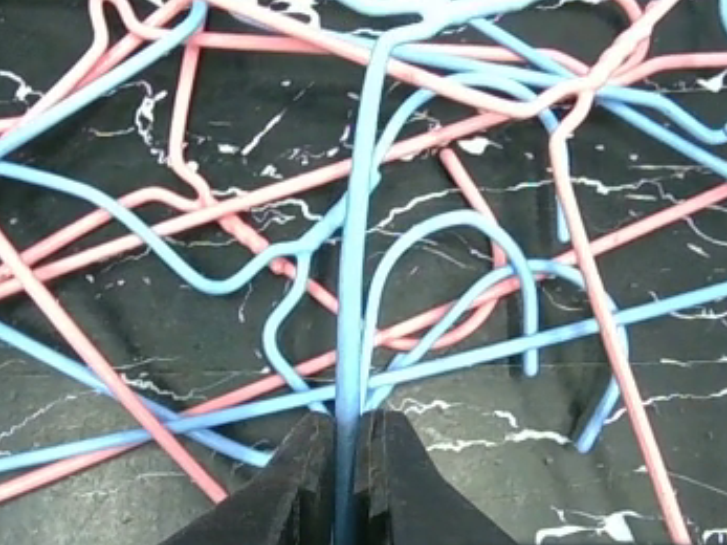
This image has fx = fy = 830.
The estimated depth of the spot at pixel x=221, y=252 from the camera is 9.9 in.
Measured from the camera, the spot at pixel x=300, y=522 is 3.8 in away.
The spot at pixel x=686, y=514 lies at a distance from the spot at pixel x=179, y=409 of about 6.0 in.
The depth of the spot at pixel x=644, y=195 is 10.2 in.
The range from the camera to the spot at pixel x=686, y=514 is 9.3 in.
